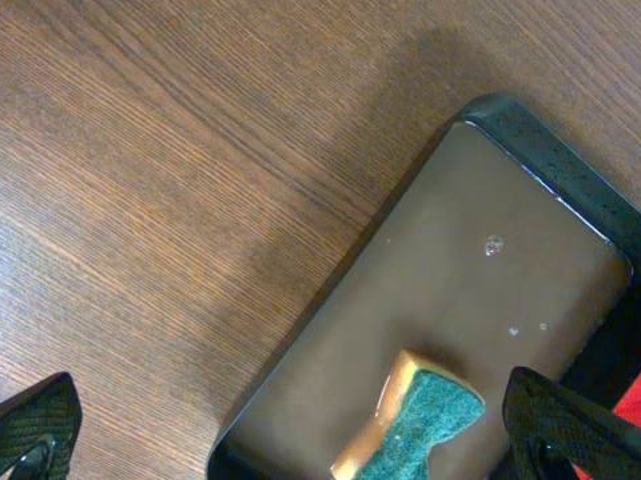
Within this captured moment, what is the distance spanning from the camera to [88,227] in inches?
9.38

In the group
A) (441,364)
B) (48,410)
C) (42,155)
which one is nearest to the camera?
(48,410)

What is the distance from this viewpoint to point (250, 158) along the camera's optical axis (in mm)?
252

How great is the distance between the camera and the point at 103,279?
0.796ft

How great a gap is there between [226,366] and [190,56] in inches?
7.20

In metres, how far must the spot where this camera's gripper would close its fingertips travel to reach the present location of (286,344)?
0.172

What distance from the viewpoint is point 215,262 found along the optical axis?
25.4 cm

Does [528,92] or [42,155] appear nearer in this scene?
[42,155]

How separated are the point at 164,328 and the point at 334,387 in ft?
0.364

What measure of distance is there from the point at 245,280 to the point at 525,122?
184mm

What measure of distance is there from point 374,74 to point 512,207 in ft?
0.400

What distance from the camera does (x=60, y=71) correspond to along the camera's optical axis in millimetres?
228

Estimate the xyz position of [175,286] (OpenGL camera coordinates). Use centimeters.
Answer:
(-8.6, -2.7, -25.1)

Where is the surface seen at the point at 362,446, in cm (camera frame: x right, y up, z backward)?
(2.6, -12.8, -27.0)

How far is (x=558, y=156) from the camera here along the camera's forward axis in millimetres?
258

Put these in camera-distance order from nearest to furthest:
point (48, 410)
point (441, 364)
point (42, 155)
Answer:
point (48, 410) → point (42, 155) → point (441, 364)

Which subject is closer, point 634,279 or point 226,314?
point 226,314

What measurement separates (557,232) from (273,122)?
0.198 metres

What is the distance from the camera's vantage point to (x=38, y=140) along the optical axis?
0.229 m

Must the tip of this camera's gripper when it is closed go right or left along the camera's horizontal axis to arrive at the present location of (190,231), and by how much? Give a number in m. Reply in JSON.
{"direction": "left", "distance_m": 0.070}

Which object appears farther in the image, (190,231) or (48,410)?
(190,231)

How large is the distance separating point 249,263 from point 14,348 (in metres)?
0.143

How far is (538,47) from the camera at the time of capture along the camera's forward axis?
283 mm

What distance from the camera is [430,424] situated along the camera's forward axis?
0.845 feet

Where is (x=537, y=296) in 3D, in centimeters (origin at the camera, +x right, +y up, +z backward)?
(14.3, -3.8, -29.5)

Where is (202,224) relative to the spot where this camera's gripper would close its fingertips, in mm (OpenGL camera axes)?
(-63, 43, -156)

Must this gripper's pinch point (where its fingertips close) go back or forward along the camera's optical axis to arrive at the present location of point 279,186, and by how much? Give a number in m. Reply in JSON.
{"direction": "forward", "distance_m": 0.162}
